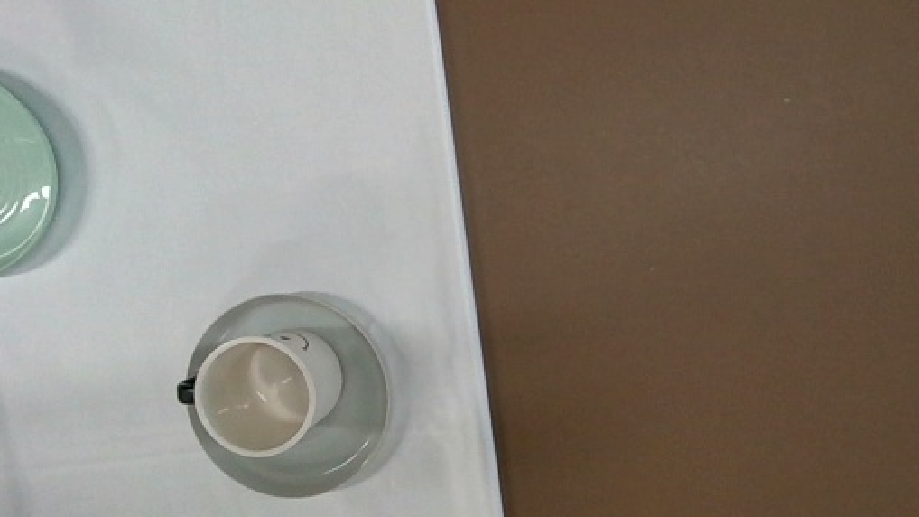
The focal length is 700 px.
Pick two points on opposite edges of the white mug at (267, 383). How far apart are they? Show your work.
Real size ≈ 11.2 cm
Opposite edges: (213, 438), (314, 337)
Size in the image = √((314 − 213)² + (438 − 337)²) = 143 px
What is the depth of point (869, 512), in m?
0.612
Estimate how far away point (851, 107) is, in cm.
57.4
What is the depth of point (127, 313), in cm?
63.1
